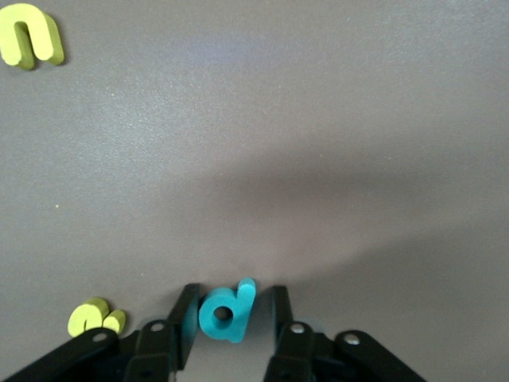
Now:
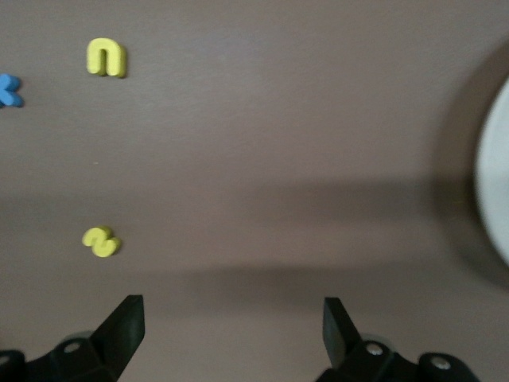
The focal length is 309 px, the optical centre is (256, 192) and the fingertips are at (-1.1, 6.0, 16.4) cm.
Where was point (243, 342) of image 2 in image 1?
out of view
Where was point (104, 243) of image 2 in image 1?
[104, 323]
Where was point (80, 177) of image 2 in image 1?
[38, 233]
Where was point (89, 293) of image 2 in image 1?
out of view
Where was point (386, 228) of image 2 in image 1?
out of view
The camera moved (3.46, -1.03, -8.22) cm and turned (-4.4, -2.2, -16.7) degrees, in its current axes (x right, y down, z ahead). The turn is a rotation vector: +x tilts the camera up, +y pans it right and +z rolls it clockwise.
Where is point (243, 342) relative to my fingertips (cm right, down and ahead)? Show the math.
Match in image 1: out of view, so can't triangulate
Estimated depth ≈ 25.2 cm
Right of the camera ≈ -1.1 cm
Down from the camera ≈ 12.4 cm
Offset = (right, down, depth) − fingertips = (-1.1, 12.4, 25.2) − (-1.1, 6.0, 16.4) = (0.0, 6.4, 8.8) cm
Between the fingers? no
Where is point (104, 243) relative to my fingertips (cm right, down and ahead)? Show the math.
Match in image 1: (104, 323)
Lens distortion: small
With the camera's turn undone = (104, 323) rotated by (4.4, 2.2, 16.7) degrees = (95, 249)
Shift in x = 95 − 104 = -9 px, too small to triangulate
Estimated depth ≈ 23.9 cm
Right of the camera = (x − centre x) × depth / focal length = (104 − 256) × 23.9 / 309 = -11.8 cm
Down from the camera = (y − centre y) × depth / focal length = (243 − 192) × 23.9 / 309 = 3.9 cm
Offset = (right, down, depth) − fingertips = (-11.8, 3.9, 23.9) − (-1.1, 6.0, 16.4) = (-10.7, -2.1, 7.5) cm
Between the fingers? no
